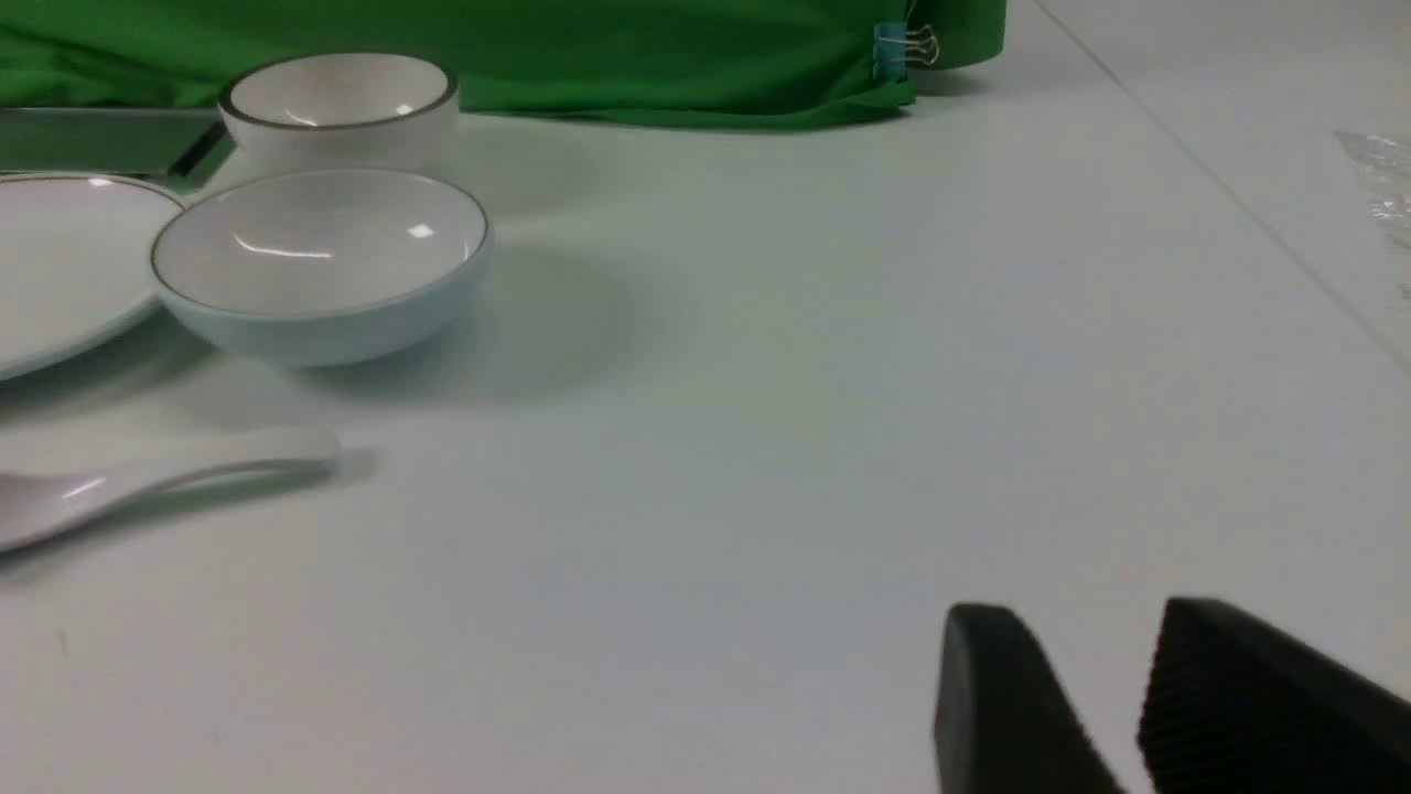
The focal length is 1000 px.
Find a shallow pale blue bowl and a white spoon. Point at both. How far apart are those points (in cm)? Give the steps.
Shallow pale blue bowl: pixel (323, 259), depth: about 47.7 cm
White spoon: pixel (154, 484), depth: about 33.9 cm
Difference in the image plane: about 9.7 cm
Depth difference = 47.7 - 33.9 = 13.8 cm
Total distance = sqrt(difference in the image plane^2 + depth difference^2) = sqrt(9.7^2 + 13.8^2) = 16.9 cm
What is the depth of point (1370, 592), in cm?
32.1
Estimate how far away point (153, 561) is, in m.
0.316
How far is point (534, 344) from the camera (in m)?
0.425
